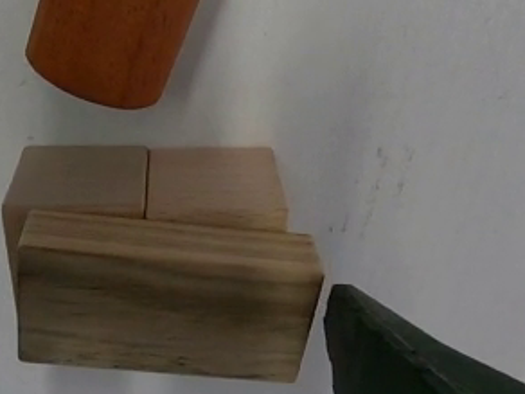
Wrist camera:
**Is the claim 'the long brown wood block seen at column 166, row 297 is not on the left side of the photo' correct?**
No.

**Pushing it toward the image centre, which direction does the long brown wood block seen at column 166, row 297 go: left or right?**
Right.

